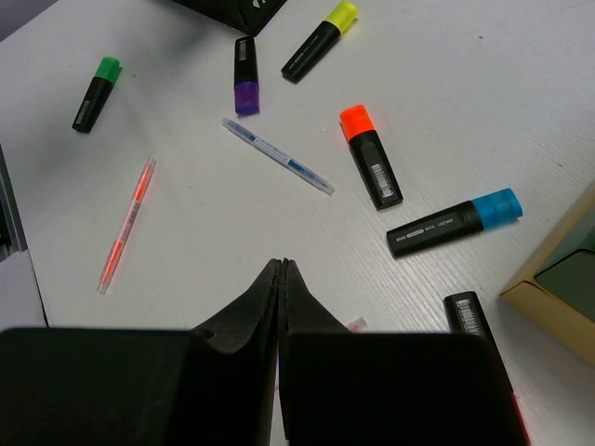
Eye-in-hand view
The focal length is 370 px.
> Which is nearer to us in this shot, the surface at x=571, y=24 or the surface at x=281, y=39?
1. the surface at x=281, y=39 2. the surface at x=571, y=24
2
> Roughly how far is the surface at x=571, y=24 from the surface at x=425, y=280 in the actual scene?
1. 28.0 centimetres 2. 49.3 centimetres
1
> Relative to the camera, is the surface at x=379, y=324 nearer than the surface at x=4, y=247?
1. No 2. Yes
2
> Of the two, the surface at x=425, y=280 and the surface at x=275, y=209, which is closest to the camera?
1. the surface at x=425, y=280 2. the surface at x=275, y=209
1
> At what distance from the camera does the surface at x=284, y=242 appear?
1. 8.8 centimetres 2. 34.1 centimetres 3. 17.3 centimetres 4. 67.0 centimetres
2
